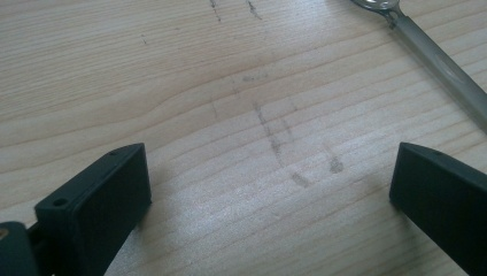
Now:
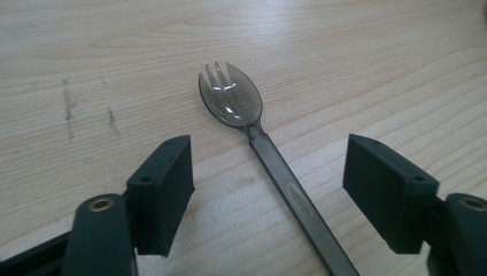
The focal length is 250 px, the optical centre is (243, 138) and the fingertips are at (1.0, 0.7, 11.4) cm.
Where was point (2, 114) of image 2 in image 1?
[158, 2]
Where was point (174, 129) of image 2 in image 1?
[310, 16]
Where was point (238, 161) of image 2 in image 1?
[378, 43]
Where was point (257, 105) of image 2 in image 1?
out of view
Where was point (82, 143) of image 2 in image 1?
[230, 24]
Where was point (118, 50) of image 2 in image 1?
out of view
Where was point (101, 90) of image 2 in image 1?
out of view
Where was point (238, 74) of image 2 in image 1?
out of view
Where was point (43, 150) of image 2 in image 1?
[197, 28]
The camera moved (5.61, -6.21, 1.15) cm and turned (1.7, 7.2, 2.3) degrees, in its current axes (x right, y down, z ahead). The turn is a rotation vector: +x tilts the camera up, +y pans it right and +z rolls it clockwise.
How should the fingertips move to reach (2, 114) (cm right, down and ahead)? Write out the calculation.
Match in image 1: (158, 2)
Lens distortion: small
Corrected for the turn = (158, 2) rotated by (-1.7, -7.2, -2.3) degrees = (117, 9)
Disparity in x = 117 - 2 = 115 px
Pixels from centre = 117 - 243 = -126 px
Depth = (focal length · move right - pixels from centre · move ahead) / disparity = (250 · 5.61 - (-126) · 1.15) / 115 = (1402.5 - (-144.9)) / 115 = 1547.4 / 115 = 13.5 cm
Right of the camera = (x - centre x) · depth / focal length = (2 - 243) · 13.5 / 250 = -13.0 cm
Down from the camera = (y - centre y) · depth / focal length = (114 - 138) · 13.5 / 250 = -1.3 cm
Offset = (right, down, depth) - fingertips = (-13.0, -1.3, 13.5) - (1.0, 0.7, 11.4) = (-14.0, -2.0, 2.1) cm
Between the fingers? no
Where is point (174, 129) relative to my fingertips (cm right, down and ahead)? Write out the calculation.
Match in image 1: (310, 16)
Lens distortion: small
Corrected for the turn = (310, 16) rotated by (-1.7, -7.2, -2.3) degrees = (272, 26)
Disparity in y = 26 - 129 = -103 px
Pixels from centre = 26 - 138 = -112 px
Depth = (focal length · move down - pixels from centre · move ahead) / disparity = (250 · (-6.21) - (-112) · 1.15) / (-103) = (-1552.5 - (-128.8)) / (-103) = -1423.7 / (-103) = 13.8 cm
Right of the camera = (x - centre x) · depth / focal length = (174 - 243) · 13.8 / 250 = -3.8 cm
Down from the camera = (y - centre y) · depth / focal length = (129 - 138) · 13.8 / 250 = -0.5 cm
Offset = (right, down, depth) - fingertips = (-3.8, -0.5, 13.8) - (1.0, 0.7, 11.4) = (-4.8, -1.2, 2.4) cm
Between the fingers? no
